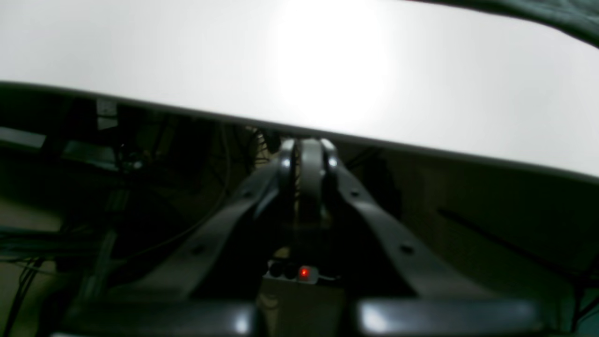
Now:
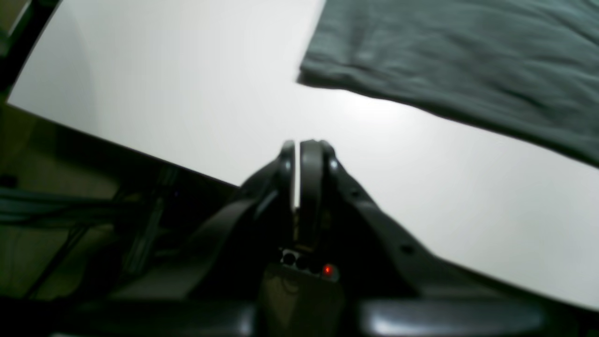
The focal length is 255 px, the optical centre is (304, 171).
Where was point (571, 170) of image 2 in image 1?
[491, 33]
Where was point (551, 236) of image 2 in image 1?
[485, 96]
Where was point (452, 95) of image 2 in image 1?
out of view
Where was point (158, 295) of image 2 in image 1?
on the gripper
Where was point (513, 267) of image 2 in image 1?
[451, 132]
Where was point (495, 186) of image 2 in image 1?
[418, 56]
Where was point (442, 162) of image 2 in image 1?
[359, 40]
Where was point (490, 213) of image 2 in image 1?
[417, 82]
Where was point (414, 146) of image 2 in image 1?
[327, 29]
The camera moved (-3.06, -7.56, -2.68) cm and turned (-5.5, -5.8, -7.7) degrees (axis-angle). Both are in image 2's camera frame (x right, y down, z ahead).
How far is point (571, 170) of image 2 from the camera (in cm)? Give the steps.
Same point in image 1: (491, 33)
Lens distortion: small
With the camera's turn undone = (491, 33) rotated by (5.5, 5.8, 7.7) degrees = (569, 18)
Disparity in y = 18 - 170 = -152 px
Pixels from centre = 18 - 171 = -153 px
Depth = (focal length · move down - pixels from centre · move ahead) / disparity = (255 · (-7.56) - (-153) · (-2.68)) / (-152) = (-1927.8 - 410.04) / (-152) = -2337.84 / (-152) = 15.4 cm
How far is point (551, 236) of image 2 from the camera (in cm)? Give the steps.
Same point in image 1: (485, 96)
Lens distortion: small
With the camera's turn undone = (485, 96) rotated by (5.5, 5.8, 7.7) degrees = (545, 91)
Disparity in y = 91 - 236 = -145 px
Pixels from centre = 91 - 171 = -80 px
Depth = (focal length · move down - pixels from centre · move ahead) / disparity = (255 · (-7.56) - (-80) · (-2.68)) / (-145) = (-1927.8 - 214.4) / (-145) = -2142.2 / (-145) = 14.8 cm
